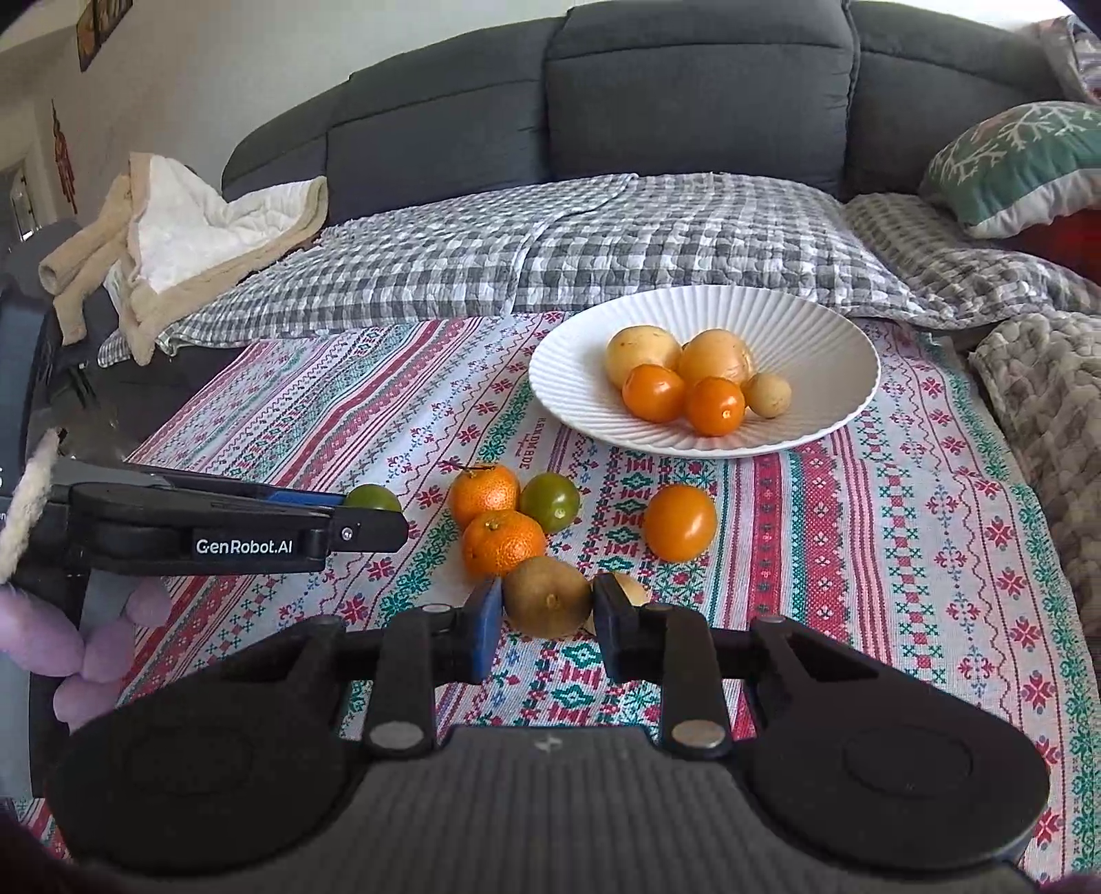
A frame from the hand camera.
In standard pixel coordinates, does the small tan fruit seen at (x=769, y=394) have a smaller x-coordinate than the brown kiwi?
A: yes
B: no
B
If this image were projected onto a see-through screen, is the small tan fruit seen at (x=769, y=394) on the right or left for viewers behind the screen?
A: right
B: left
B
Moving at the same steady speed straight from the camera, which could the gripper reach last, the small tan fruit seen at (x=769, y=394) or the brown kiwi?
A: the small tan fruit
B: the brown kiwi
A
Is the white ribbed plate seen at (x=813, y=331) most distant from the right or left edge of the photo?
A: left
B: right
A
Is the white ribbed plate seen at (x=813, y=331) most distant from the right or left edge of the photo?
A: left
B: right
A
